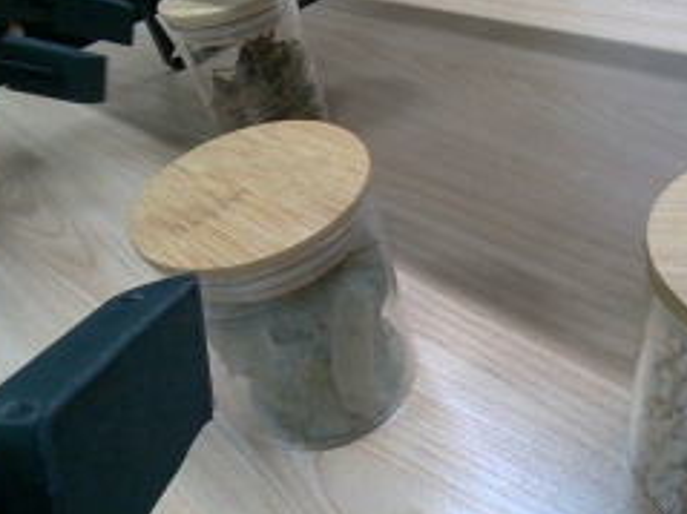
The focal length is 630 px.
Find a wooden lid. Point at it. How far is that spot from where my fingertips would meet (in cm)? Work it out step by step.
Where the fingertips would meet: pixel (479, 302), depth ≈ 11.2 cm
Wooden lid: pixel (242, 208), depth ≈ 16.3 cm
Forward = object depth − fingertip depth = 16.3 − 11.2 = 5.1 cm
Right of the fingertips ≈ -5.8 cm
Down from the fingertips ≈ -2.2 cm
Distance = √(forward² + right² + down²) = √(5.1² + (-5.8)² + (-2.2)²) = 8.0 cm
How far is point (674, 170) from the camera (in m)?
0.282
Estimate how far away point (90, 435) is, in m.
0.064
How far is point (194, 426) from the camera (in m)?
0.089
